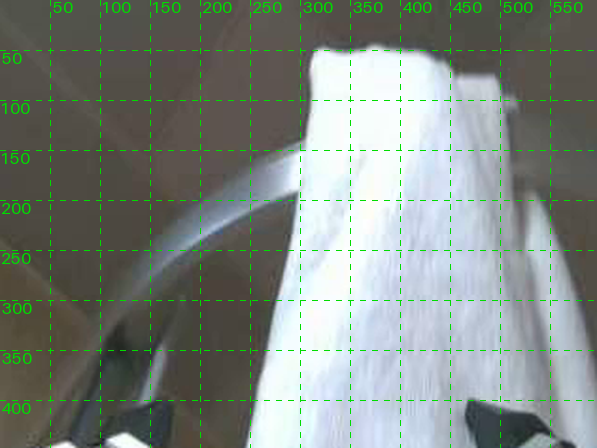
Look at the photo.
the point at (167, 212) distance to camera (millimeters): 989
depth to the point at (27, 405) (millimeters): 960
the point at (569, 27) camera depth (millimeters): 805
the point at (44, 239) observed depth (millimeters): 1048
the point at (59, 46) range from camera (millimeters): 902
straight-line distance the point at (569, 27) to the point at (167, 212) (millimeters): 621
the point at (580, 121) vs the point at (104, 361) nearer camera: point at (104, 361)
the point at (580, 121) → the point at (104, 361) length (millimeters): 663
